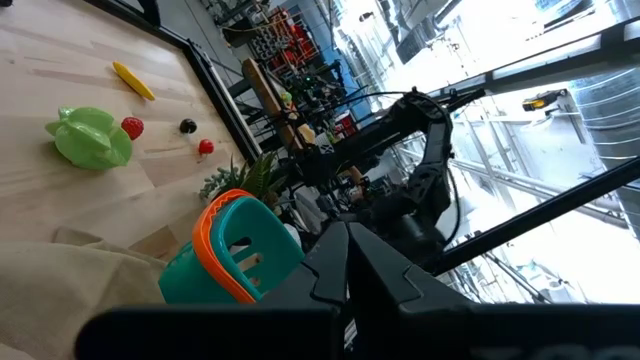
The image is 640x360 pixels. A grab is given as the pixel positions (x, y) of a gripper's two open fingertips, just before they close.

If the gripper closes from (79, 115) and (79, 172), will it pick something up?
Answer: Yes

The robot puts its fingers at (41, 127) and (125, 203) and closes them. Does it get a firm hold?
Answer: No

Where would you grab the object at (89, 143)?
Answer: [[47, 100], [127, 176]]

